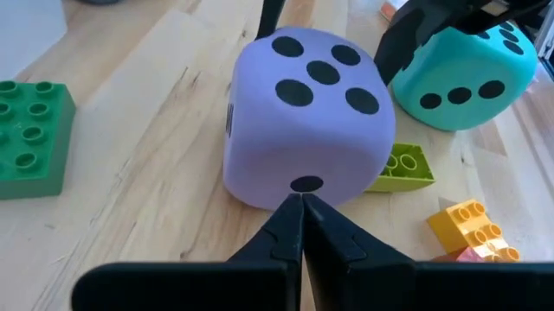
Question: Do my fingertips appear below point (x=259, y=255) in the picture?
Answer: No.

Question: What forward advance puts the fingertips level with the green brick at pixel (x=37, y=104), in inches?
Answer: Something like 2.1 in.

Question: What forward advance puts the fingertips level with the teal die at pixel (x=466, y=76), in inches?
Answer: Something like 5.1 in.

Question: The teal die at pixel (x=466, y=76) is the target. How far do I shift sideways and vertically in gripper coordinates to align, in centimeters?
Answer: You'd move 13.6 cm right and 4.1 cm up.

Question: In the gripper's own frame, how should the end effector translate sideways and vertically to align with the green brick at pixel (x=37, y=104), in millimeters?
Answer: Shift 139 mm left and 31 mm up.

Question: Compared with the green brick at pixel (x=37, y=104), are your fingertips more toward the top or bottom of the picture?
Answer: The fingertips are nearer the bottom of the picture than the green brick at pixel (x=37, y=104).

